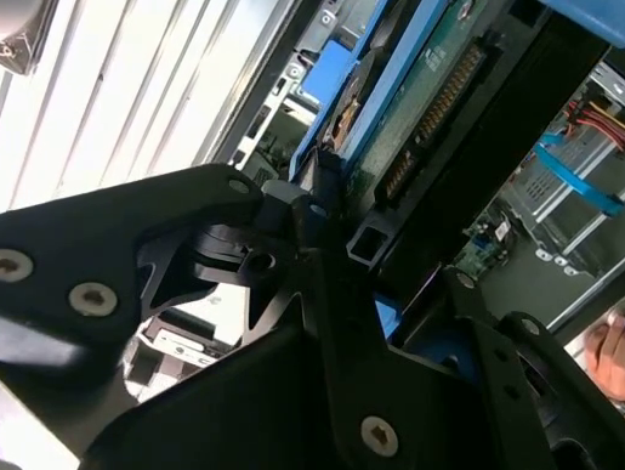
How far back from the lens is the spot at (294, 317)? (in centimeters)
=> ~9.2 cm
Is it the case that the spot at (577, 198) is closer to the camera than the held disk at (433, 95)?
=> No
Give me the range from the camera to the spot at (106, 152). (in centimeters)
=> ~53.1 cm
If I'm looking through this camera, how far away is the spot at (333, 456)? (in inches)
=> ~2.4 in
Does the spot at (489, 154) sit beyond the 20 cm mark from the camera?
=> No
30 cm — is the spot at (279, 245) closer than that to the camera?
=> Yes
